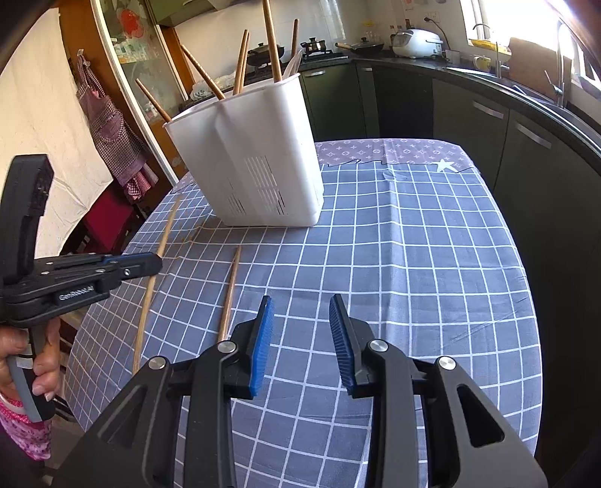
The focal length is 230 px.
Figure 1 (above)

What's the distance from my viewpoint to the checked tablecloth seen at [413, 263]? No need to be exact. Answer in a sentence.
The depth is 20 cm.
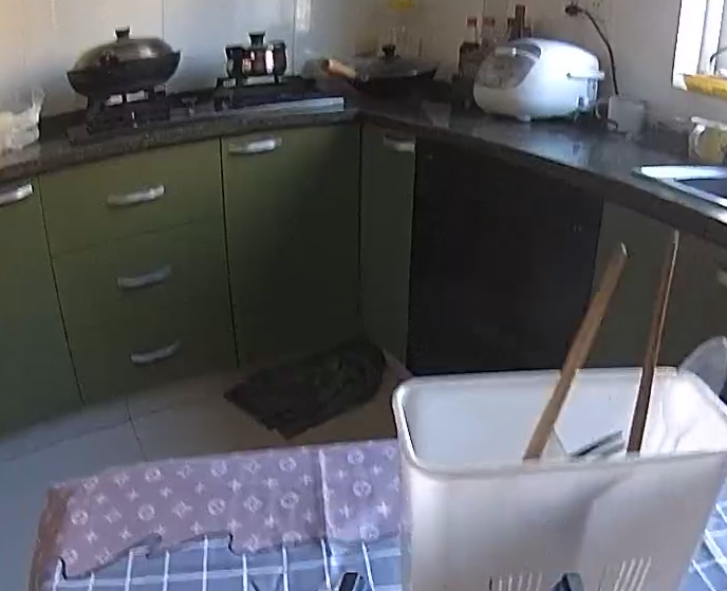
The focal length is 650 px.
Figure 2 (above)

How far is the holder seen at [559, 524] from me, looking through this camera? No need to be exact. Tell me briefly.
About 23 cm from the camera.
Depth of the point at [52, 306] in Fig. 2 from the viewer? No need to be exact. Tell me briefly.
Roughly 155 cm from the viewpoint.
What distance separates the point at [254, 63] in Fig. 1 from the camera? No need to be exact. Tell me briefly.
Somewhere near 132 cm.
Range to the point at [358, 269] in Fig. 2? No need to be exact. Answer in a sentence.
It's 197 cm away.
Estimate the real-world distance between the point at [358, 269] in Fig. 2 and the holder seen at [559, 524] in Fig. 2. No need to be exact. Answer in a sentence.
That's roughly 175 cm.
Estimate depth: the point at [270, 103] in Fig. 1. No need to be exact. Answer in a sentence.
That's 15 cm.
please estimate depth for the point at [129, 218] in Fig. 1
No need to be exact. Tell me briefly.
Roughly 121 cm from the viewpoint.
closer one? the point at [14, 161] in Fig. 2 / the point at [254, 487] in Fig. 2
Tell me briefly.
The point at [254, 487] in Fig. 2.
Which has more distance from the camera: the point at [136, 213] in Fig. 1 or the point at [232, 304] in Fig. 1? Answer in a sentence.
The farther one is the point at [136, 213] in Fig. 1.
